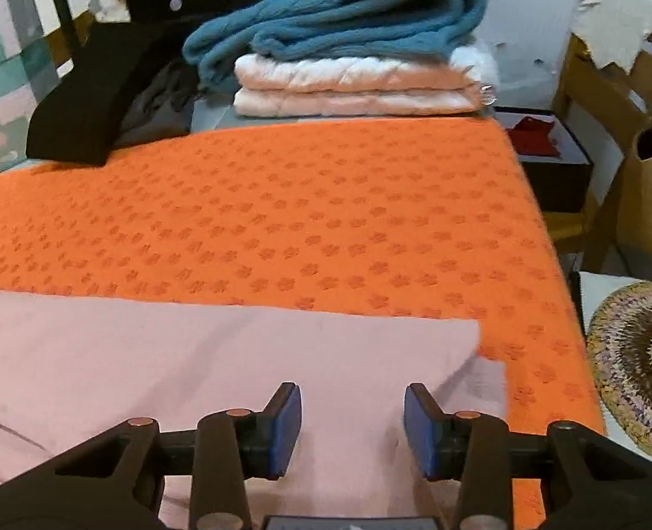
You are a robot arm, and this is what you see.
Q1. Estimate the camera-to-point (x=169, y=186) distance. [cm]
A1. 39.4 centimetres

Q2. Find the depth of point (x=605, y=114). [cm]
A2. 78.2 centimetres

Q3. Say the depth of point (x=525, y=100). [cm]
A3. 92.0 centimetres

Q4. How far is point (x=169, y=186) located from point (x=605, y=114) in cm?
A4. 86.7 centimetres

